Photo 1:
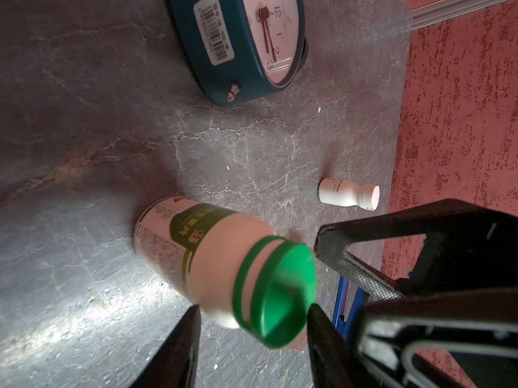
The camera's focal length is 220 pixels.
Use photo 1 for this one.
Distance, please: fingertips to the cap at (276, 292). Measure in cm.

2.2 cm

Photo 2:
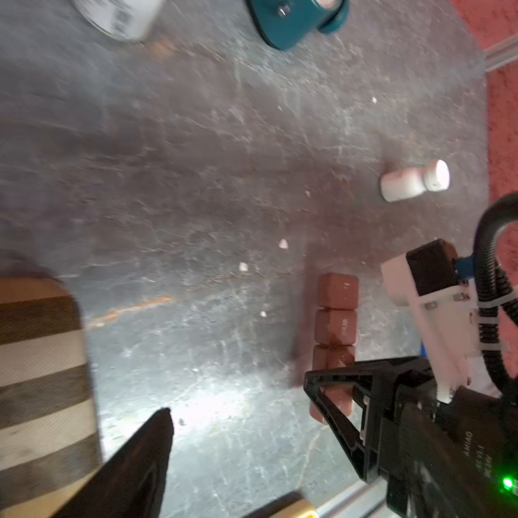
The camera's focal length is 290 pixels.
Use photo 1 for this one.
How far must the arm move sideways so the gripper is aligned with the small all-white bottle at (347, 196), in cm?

Right 12.8 cm

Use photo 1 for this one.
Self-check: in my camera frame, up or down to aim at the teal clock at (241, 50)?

Up

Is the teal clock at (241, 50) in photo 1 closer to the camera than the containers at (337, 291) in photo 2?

Yes

